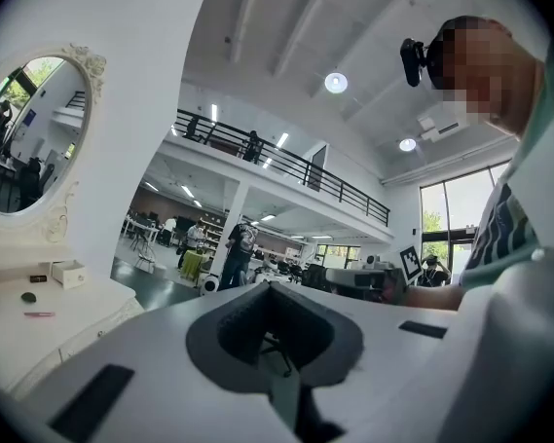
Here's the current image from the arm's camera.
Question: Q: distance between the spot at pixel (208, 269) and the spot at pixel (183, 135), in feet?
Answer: I get 11.0 feet.

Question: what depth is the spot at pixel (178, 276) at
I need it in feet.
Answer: Estimated at 9.9 feet.

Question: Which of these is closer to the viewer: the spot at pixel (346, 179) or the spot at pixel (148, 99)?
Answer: It looks like the spot at pixel (148, 99) is nearer.

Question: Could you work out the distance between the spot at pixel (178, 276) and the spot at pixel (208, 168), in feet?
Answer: ~8.6 feet

